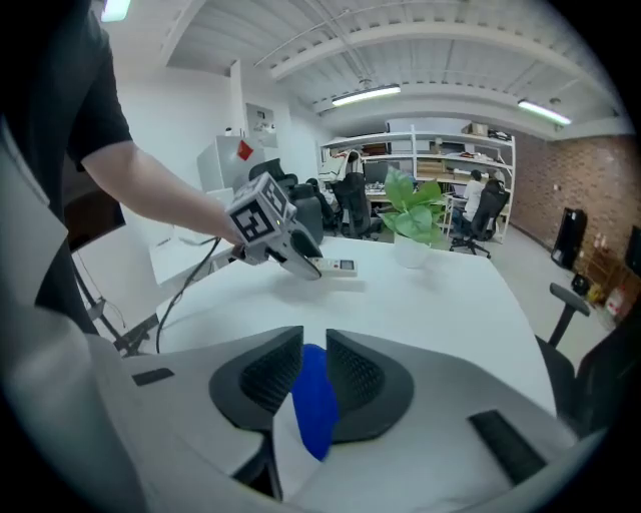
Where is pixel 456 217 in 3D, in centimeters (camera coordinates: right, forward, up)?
(200.1, 168.9, 51.6)

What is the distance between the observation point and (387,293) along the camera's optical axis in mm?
289

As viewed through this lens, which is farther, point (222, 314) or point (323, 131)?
point (323, 131)

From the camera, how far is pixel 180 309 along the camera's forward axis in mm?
283

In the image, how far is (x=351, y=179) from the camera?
1.340 metres

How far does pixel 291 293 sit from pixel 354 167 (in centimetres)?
142.5

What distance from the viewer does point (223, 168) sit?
40.21 inches

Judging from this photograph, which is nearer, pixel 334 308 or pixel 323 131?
pixel 334 308

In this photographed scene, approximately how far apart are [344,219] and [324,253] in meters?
1.248

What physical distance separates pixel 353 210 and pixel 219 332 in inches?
59.96

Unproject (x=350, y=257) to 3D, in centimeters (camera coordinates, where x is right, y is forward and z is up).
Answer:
(9.8, 44.1, -1.0)

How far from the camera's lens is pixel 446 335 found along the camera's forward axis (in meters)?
0.177

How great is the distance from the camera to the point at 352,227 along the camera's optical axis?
1.558m

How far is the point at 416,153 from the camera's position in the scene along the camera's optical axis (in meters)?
2.023

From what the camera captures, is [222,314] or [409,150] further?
[409,150]

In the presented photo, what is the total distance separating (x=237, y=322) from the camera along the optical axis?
0.253 meters

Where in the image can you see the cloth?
(313, 411)

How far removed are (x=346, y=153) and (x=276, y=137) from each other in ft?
3.924
